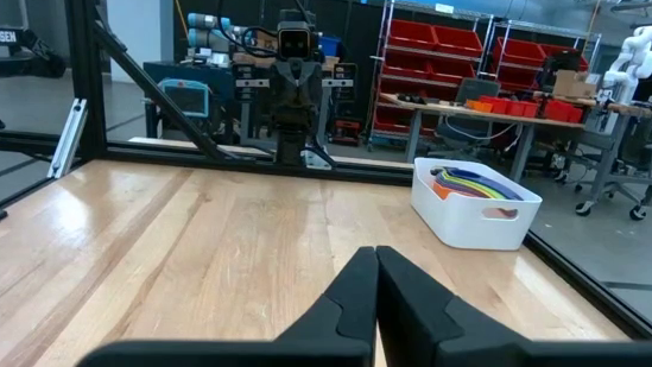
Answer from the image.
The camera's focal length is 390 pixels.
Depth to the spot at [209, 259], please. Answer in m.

approx. 0.43 m

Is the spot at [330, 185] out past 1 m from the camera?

nope

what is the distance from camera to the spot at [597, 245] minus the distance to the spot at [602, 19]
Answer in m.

approx. -1.79 m

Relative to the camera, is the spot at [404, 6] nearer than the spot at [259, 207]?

nope

